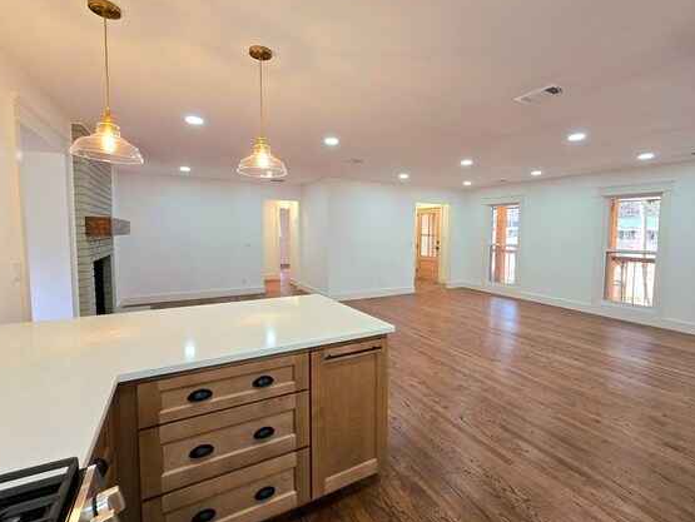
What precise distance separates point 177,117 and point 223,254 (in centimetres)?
415

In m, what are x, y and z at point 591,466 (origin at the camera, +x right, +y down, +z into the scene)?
(1.48, 1.23, 2.00)

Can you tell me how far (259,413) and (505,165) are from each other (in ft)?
15.9

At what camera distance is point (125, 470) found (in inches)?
51.1

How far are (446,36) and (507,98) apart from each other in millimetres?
996

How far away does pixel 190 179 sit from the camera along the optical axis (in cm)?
638

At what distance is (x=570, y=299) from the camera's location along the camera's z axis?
19.0 feet

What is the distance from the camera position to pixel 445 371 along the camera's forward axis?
3.29m

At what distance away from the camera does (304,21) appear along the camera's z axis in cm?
157

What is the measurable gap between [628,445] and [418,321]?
119 inches

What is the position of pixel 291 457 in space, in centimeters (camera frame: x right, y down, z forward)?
(-26, 90, 159)

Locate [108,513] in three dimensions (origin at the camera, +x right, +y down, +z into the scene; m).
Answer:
(-0.50, 0.53, 0.75)

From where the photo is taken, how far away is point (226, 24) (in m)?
1.61

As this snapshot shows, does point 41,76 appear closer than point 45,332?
No

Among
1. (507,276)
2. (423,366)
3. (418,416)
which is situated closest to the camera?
(418,416)

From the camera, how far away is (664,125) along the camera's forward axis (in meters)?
2.91

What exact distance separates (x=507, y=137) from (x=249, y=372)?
11.0 feet

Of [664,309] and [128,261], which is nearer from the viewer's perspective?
[664,309]

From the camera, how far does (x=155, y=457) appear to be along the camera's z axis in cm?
134

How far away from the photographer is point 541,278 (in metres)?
6.26

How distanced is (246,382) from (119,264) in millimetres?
5716

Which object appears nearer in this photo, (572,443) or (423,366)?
(572,443)

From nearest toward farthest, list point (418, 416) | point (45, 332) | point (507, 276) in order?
point (45, 332) → point (418, 416) → point (507, 276)
